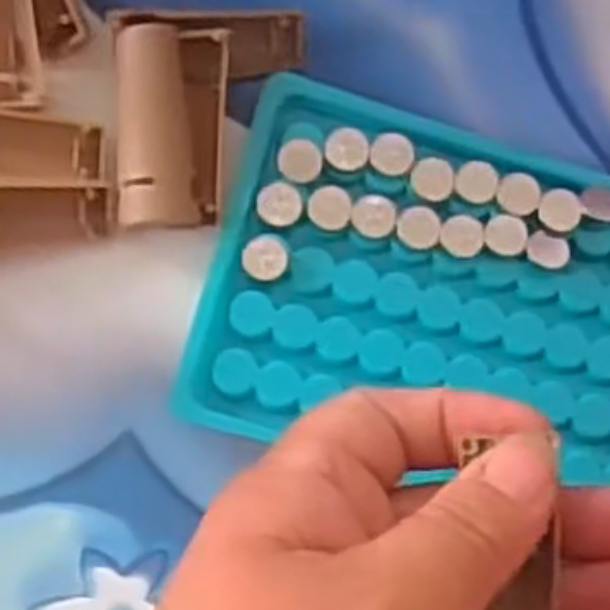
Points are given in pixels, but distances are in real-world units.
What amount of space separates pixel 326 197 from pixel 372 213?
0.041ft

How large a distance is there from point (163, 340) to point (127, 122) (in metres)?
0.06

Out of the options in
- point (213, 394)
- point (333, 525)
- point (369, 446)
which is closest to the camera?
point (333, 525)

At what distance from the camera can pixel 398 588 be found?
20.3 centimetres

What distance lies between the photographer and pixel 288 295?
12.18 inches

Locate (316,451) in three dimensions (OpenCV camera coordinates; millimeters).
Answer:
(2, 29, 236)

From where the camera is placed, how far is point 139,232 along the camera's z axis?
1.008 ft

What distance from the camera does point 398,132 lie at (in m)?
0.31

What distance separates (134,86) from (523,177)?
102 mm

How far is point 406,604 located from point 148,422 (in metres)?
0.12

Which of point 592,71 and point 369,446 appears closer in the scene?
point 369,446

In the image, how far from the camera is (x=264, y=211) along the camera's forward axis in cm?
30.7

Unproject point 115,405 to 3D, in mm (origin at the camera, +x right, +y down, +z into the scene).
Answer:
(-49, 26, 305)

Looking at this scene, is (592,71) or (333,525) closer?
(333,525)

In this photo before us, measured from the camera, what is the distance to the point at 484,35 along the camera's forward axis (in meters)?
0.33

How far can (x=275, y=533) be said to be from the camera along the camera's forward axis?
21.6 cm

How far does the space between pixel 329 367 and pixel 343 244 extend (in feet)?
0.11

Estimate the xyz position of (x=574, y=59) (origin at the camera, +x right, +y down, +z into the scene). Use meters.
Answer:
(0.074, -0.067, 0.330)

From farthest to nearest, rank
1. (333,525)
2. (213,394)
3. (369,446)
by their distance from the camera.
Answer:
1. (213,394)
2. (369,446)
3. (333,525)

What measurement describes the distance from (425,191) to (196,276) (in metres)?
0.06

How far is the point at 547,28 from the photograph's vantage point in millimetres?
331

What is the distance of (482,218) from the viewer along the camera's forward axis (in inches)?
12.27

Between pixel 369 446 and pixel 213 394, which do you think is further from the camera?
pixel 213 394
